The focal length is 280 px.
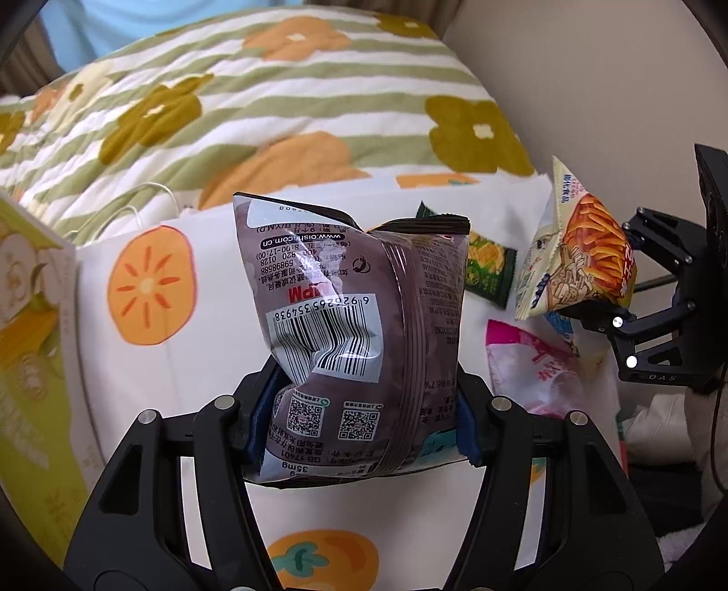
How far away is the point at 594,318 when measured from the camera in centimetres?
12.3

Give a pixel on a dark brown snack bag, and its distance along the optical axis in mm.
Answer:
(360, 328), 74 mm

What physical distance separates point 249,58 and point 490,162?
635 millimetres

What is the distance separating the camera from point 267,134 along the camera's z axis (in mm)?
433

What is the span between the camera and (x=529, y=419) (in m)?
0.063

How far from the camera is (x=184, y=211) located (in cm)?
35.7

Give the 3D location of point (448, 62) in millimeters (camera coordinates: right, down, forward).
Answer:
(257, -663, 626)

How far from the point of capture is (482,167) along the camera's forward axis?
48.5cm

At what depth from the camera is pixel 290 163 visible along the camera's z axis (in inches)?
16.79

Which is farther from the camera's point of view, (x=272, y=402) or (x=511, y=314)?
(x=511, y=314)

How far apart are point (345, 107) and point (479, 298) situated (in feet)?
1.579

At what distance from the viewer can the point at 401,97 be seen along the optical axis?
1.720 feet

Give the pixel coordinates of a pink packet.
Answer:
(533, 364)

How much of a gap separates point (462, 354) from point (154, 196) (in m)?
0.487

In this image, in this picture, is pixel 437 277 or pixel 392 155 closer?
pixel 437 277

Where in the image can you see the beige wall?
(592,91)

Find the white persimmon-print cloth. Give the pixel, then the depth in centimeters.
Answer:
[200, 373], 14.6 centimeters

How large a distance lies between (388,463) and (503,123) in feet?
2.390

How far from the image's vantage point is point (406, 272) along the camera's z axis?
82mm

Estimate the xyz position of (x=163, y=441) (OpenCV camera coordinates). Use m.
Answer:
(-0.057, 0.046, 0.054)

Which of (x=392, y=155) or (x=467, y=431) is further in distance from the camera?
(x=392, y=155)
